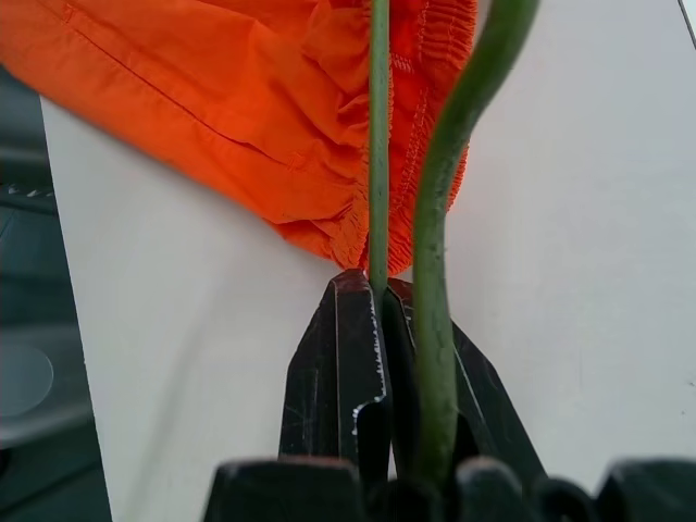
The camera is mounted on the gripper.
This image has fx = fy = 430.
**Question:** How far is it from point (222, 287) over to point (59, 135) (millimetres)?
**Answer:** 119

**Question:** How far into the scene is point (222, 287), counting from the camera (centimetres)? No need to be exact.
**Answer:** 21

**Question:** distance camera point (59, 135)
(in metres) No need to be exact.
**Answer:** 0.22

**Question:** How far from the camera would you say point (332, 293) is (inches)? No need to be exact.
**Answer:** 3

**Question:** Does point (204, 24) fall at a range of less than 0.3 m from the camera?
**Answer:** Yes.

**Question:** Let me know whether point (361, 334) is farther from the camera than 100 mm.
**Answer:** No.

